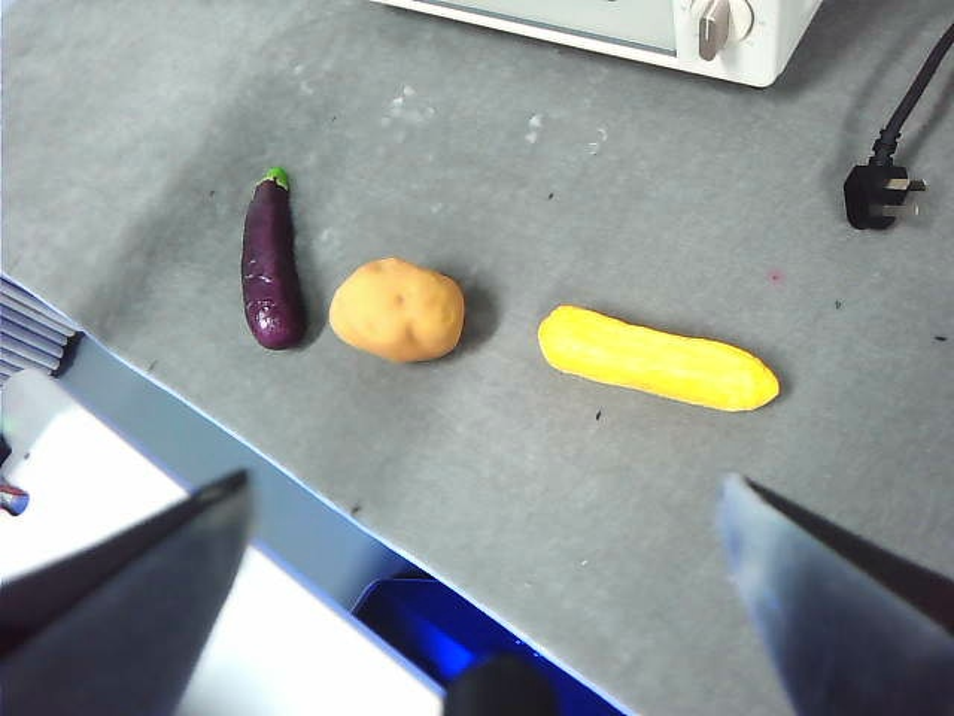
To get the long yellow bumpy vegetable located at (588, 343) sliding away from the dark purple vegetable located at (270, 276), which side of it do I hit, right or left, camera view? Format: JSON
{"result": "left"}
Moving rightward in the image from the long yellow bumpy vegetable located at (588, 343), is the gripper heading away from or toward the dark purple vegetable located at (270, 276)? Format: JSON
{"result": "away from"}
